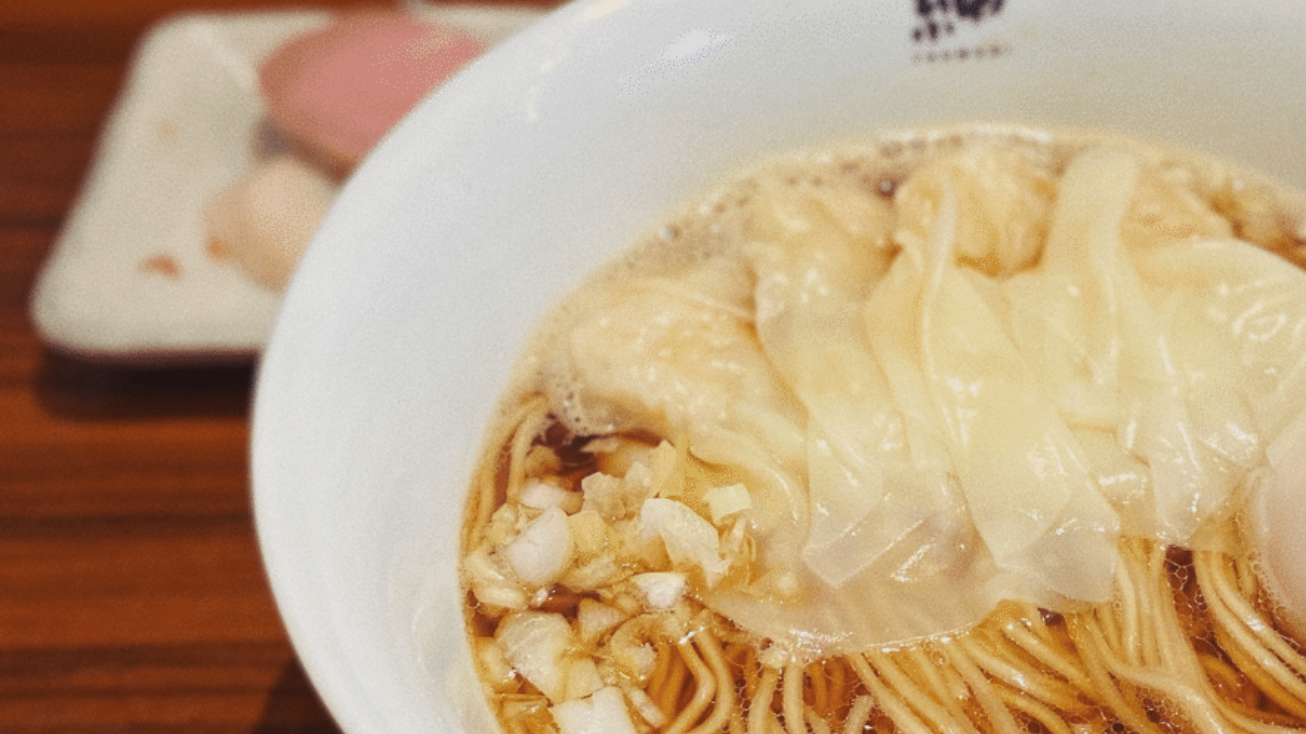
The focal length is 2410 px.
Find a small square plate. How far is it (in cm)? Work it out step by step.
Position in the image: (167, 191)
Endpoints: (73, 354), (311, 9)
Apparent size = √((311 - 73)² + (354 - 9)²) = 419 px
Real size ≈ 7.6 cm
Depth = focal length · real size / apparent size = 2410 · 7.6 / 419 = 43.7 cm
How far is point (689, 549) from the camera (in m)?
0.346
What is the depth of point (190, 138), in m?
0.459
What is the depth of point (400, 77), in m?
0.439
